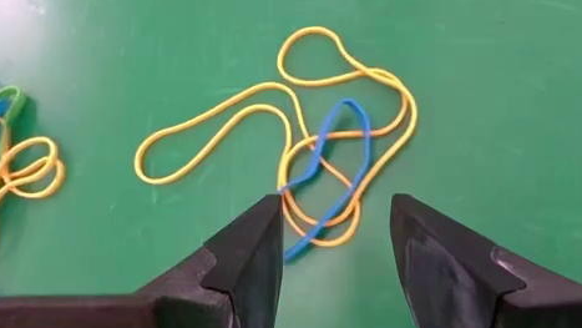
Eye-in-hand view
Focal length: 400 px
Operator: Which object has the greater depth, the point at [409, 65] or the point at [443, 245]? Reply in plain English.
Robot: I think the point at [409, 65].
Operator: Which object has the greater depth, the point at [263, 187] or the point at [84, 162]? Reply in plain English.
Robot: I think the point at [84, 162].
Operator: Which object has the greater depth, the point at [92, 195] or the point at [510, 231]? Reply in plain English.
Robot: I think the point at [92, 195].
